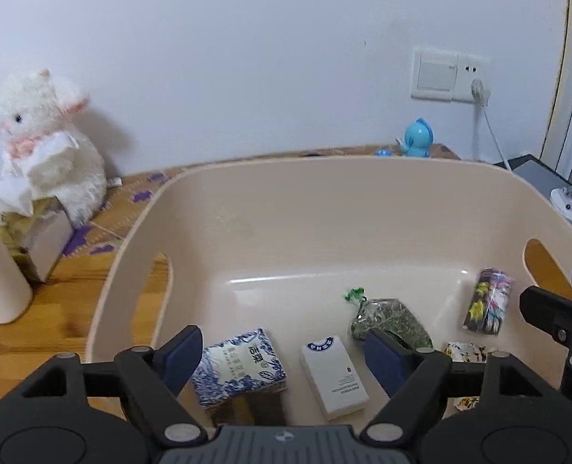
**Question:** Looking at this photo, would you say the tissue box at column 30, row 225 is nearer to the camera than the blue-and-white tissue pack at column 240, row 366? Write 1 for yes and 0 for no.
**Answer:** 0

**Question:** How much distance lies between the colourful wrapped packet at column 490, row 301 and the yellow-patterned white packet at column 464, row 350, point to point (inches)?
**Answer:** 1.8

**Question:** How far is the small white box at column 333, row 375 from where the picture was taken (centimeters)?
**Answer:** 22.6

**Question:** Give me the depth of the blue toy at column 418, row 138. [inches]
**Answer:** 19.4

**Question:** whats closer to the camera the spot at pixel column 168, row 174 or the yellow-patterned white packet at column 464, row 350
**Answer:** yellow-patterned white packet at column 464, row 350

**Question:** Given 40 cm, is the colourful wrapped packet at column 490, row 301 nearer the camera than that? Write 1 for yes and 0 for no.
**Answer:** 1

